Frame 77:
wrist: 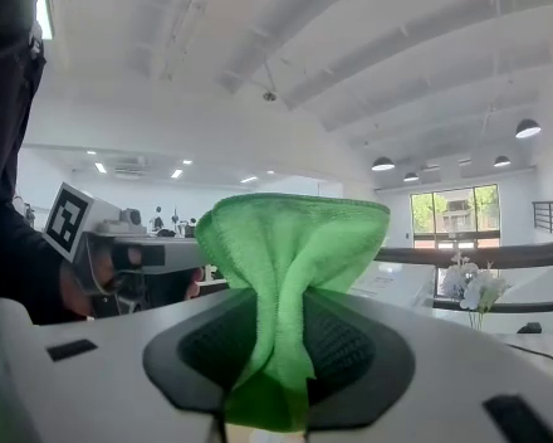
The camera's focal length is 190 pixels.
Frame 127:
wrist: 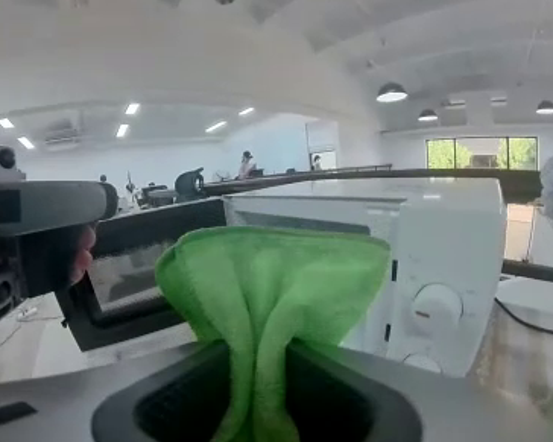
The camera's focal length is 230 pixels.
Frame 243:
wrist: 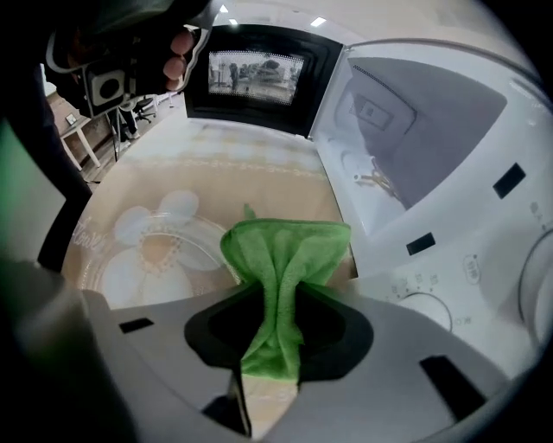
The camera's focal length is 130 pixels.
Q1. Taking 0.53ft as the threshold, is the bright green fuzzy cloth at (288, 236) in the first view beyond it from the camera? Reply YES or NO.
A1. NO

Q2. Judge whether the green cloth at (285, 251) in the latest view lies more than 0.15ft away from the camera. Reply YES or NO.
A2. YES

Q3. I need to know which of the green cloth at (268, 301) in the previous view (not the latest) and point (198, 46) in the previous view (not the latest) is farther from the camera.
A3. point (198, 46) in the previous view (not the latest)

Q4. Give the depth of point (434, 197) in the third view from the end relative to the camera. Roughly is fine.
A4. 17ft

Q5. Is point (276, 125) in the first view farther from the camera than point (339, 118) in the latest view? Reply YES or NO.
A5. YES

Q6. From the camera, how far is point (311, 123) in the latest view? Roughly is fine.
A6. 1ft

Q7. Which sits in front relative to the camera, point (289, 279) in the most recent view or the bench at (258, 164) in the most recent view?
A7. point (289, 279) in the most recent view

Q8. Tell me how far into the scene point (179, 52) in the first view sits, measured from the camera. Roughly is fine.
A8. 6ft

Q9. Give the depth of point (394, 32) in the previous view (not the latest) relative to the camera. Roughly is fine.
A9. 10ft

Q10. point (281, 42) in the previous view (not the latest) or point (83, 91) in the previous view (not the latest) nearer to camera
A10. point (83, 91) in the previous view (not the latest)

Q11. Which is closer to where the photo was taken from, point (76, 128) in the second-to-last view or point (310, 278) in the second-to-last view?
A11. point (310, 278) in the second-to-last view

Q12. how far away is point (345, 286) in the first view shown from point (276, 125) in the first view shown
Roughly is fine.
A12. 13ft

